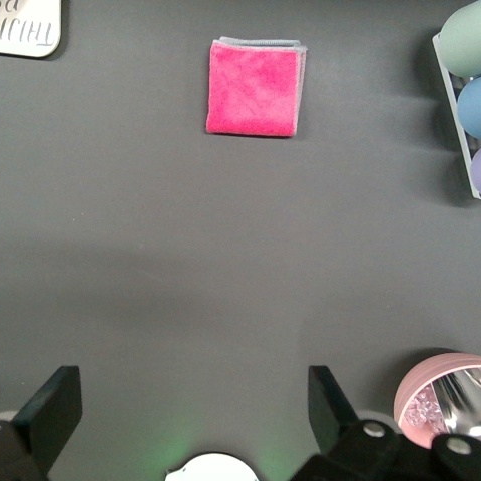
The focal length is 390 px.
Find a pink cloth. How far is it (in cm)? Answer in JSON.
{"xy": [255, 80], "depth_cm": 50.7}
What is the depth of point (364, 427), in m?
0.105
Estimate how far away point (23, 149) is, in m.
0.576
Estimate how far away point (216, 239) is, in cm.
58.0
